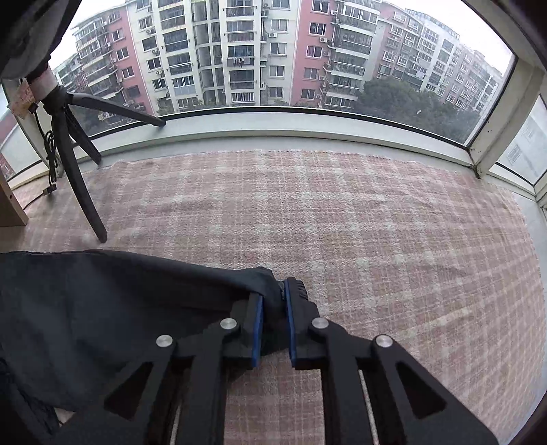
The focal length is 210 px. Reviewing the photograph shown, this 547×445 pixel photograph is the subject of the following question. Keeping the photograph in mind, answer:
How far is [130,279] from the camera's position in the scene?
0.407 feet

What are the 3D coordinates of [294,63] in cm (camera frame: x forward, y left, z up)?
(19.9, -2.5, 20.0)

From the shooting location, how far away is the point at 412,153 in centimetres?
27.2

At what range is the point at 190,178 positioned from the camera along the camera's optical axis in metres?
0.23

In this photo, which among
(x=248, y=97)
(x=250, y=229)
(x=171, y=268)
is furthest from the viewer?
(x=248, y=97)

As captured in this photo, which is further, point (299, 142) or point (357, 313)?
point (299, 142)

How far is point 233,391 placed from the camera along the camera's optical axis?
0.427 ft

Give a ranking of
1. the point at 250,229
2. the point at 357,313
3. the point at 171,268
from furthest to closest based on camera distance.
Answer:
the point at 250,229 → the point at 357,313 → the point at 171,268

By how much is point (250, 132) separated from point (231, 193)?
0.09 metres

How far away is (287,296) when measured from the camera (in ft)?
0.33

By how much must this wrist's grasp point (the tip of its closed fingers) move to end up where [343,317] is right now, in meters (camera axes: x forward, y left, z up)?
(0.034, -0.059, -0.040)

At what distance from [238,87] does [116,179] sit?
0.689ft

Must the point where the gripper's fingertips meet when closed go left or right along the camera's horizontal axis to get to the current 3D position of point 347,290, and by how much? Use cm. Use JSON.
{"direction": "right", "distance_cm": 6.4}

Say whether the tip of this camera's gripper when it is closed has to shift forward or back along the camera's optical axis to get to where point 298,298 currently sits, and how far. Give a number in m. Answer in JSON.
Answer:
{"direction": "back", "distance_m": 0.032}

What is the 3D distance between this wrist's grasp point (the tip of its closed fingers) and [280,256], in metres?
0.06

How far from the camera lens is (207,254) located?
0.614 ft

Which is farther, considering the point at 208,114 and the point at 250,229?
the point at 208,114

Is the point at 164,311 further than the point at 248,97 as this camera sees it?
No

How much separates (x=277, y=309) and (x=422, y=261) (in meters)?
0.18

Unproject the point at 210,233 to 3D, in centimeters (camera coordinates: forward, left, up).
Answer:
(19.7, 6.1, -0.5)

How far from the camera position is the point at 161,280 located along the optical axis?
12.3cm

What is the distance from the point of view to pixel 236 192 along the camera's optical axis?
22.1 cm

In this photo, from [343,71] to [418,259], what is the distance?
0.24 metres

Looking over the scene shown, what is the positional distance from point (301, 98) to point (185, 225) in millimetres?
218

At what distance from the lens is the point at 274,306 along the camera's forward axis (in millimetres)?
109

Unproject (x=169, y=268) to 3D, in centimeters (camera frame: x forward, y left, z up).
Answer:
(12.1, 6.7, -2.6)

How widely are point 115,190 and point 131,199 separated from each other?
40 millimetres
